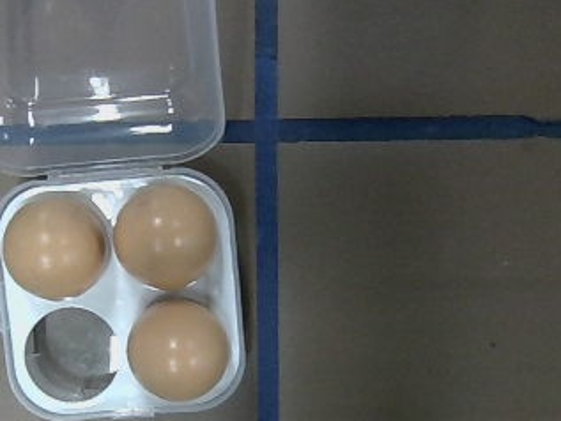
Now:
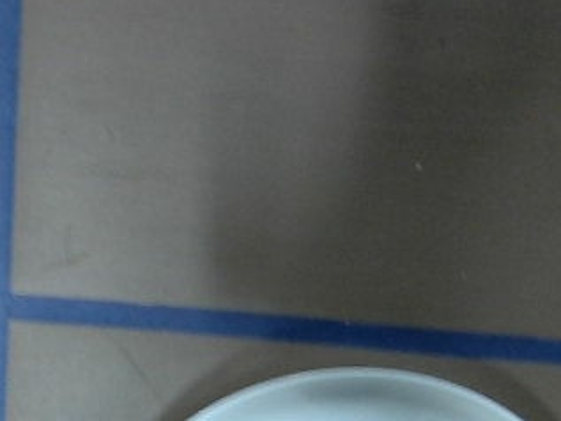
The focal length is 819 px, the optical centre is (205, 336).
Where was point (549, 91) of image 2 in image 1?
out of view
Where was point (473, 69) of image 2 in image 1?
out of view
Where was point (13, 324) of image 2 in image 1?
out of view
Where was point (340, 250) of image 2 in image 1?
out of view
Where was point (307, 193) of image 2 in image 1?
out of view
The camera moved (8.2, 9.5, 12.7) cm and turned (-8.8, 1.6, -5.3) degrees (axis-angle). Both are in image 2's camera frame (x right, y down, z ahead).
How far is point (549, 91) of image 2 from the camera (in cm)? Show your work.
Same point in image 1: out of view, so can't triangulate
Depth by eye: about 26.3 cm
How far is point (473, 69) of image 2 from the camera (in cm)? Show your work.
Same point in image 1: out of view, so can't triangulate
Depth by eye: about 26.2 cm
